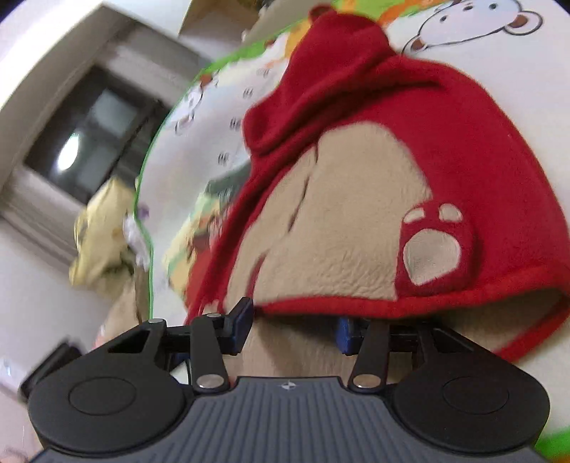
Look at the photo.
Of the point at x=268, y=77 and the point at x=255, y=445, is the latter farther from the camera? Nope
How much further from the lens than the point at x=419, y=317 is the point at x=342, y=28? ~5.3 inches
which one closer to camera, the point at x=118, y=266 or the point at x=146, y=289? The point at x=146, y=289
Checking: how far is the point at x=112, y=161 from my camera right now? ~85.1 inches
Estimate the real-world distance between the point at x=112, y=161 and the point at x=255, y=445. ~113.7 inches
